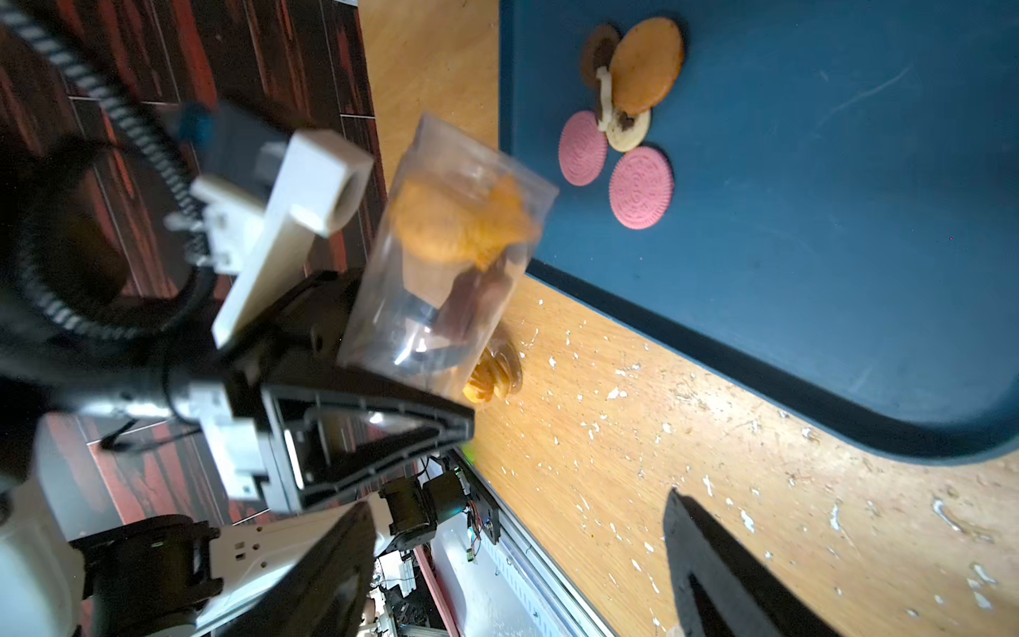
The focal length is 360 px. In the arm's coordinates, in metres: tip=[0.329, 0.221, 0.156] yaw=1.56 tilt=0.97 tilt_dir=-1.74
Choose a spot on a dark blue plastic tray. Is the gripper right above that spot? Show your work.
Dark blue plastic tray: pixel (822, 270)
Going straight down, the gripper lands at: (766, 369)
Gap right in the picture ~ 0.011 m
Gap up in the picture ~ 0.047 m
Picture right, in the arm's axes = (cos(yaw), sin(yaw)) = (cos(1.56), sin(1.56)) = (0.011, 1.000)
Picture up, in the arm's axes = (-sin(yaw), cos(yaw)) = (-1.000, 0.011)
Move = gap right * picture right + gap up * picture up = 0.011 * (0.011, 1.000) + 0.047 * (-1.000, 0.011) = (-0.047, 0.012) m
Target = tip + move = (0.329, 0.221) + (-0.047, 0.012) = (0.282, 0.233) m
Distance to move = sqrt((-0.047)**2 + 0.012**2) = 0.049 m
Lined up (within 0.02 m)? 0.049 >= 0.02, so no
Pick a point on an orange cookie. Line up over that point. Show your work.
Orange cookie: pixel (645, 65)
Going straight down, the gripper lands at: (766, 369)
Gap right in the picture ~ -0.079 m
Gap up in the picture ~ 0.133 m
Picture right, in the arm's axes = (cos(yaw), sin(yaw)) = (cos(1.56), sin(1.56)) = (0.011, 1.000)
Picture up, in the arm's axes = (-sin(yaw), cos(yaw)) = (-1.000, 0.011)
Move = gap right * picture right + gap up * picture up = -0.079 * (0.011, 1.000) + 0.133 * (-1.000, 0.011) = (-0.134, -0.078) m
Target = tip + move = (0.329, 0.221) + (-0.134, -0.078) = (0.195, 0.143) m
Distance to move = sqrt((-0.134)**2 + (-0.078)**2) = 0.155 m
Lined up to begin with (within 0.02 m)? 0.155 >= 0.02, so no
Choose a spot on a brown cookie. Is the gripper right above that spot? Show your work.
Brown cookie: pixel (596, 54)
Going straight down, the gripper lands at: (766, 369)
Gap right in the picture ~ -0.121 m
Gap up in the picture ~ 0.148 m
Picture right, in the arm's axes = (cos(yaw), sin(yaw)) = (cos(1.56), sin(1.56)) = (0.011, 1.000)
Picture up, in the arm's axes = (-sin(yaw), cos(yaw)) = (-1.000, 0.011)
Move = gap right * picture right + gap up * picture up = -0.121 * (0.011, 1.000) + 0.148 * (-1.000, 0.011) = (-0.149, -0.119) m
Target = tip + move = (0.329, 0.221) + (-0.149, -0.119) = (0.180, 0.102) m
Distance to move = sqrt((-0.149)**2 + (-0.119)**2) = 0.191 m
Lined up (within 0.02 m)? 0.191 >= 0.02, so no
